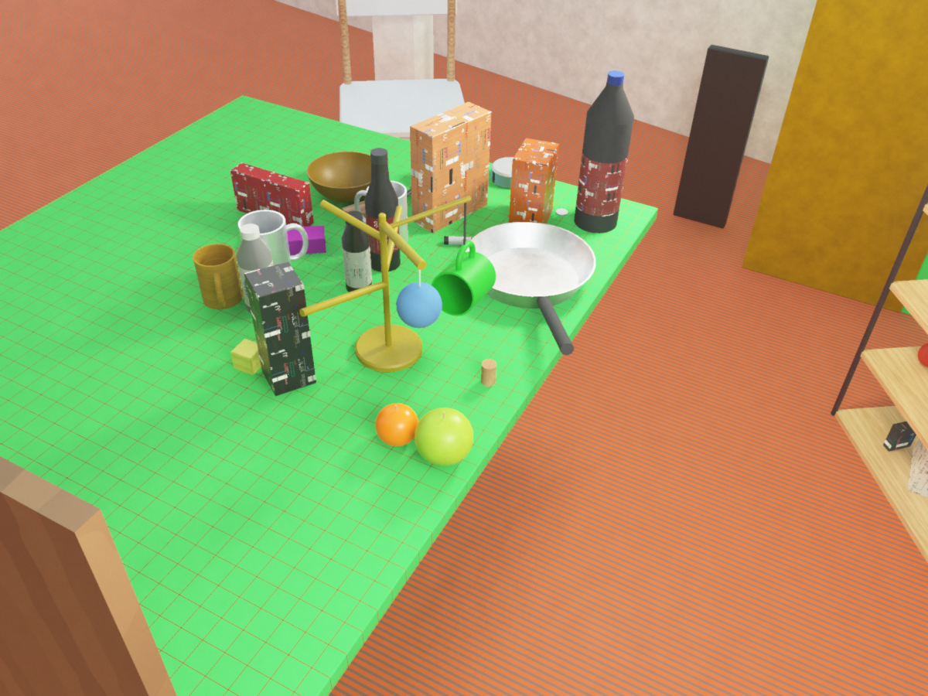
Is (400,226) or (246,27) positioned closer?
(400,226)

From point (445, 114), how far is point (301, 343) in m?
0.596

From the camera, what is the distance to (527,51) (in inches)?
163.30

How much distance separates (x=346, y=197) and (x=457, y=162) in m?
0.247

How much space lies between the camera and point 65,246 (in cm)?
161.9

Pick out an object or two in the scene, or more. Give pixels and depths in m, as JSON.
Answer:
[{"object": "cylinder", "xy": [488, 373], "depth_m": 1.323}, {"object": "pan", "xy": [537, 268], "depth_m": 1.585}]

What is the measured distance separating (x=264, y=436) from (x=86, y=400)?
296 mm

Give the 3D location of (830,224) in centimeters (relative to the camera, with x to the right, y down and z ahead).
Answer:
(121.6, -40.9, 279.3)

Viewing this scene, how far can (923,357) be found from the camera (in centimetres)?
224.4

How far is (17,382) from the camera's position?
1.328 metres

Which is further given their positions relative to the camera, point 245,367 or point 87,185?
point 87,185

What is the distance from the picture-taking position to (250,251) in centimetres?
139.2

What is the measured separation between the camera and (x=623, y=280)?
117.04 inches

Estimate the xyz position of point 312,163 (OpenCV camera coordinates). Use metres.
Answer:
(-0.317, -0.387, 1.770)

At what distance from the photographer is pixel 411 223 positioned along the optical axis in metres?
1.705

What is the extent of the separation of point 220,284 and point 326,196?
1.281 feet

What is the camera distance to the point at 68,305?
4.852ft

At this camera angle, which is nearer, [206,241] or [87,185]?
[206,241]
